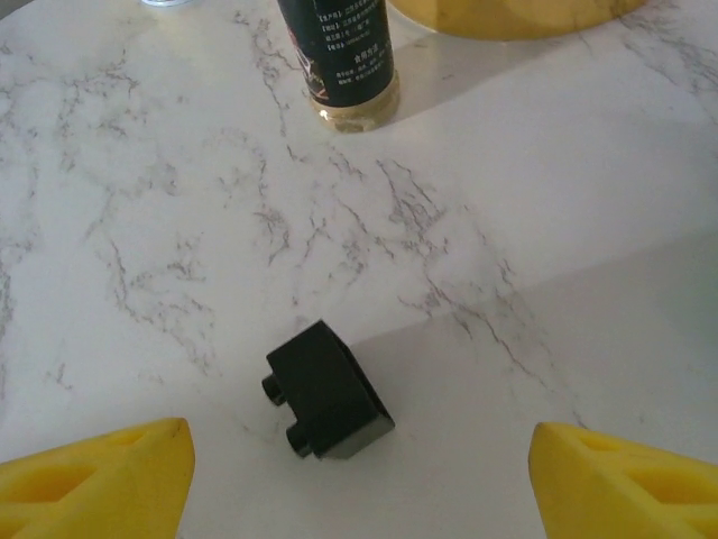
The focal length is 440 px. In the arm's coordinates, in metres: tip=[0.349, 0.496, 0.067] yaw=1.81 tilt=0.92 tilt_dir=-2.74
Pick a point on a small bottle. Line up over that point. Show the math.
Small bottle: pixel (340, 36)
Spot straight below the gripper: (393, 460)
Error right in the picture ≈ -0.007 m
Error up in the picture ≈ 0.128 m
Picture right, in the arm's axes = (cos(yaw), sin(yaw)) = (cos(1.81), sin(1.81)) = (-0.237, 0.972)
Picture up, in the arm's axes = (-sin(yaw), cos(yaw)) = (-0.972, -0.237)
Move = error right * picture right + error up * picture up = -0.007 * (-0.237, 0.972) + 0.128 * (-0.972, -0.237) = (-0.123, -0.037) m
Target = tip + move = (0.349, 0.496) + (-0.123, -0.037) = (0.226, 0.459) m
Distance to move = sqrt((-0.123)^2 + (-0.037)^2) = 0.128 m
Lined up before the move (within 0.02 m)? 0.128 >= 0.02, so no
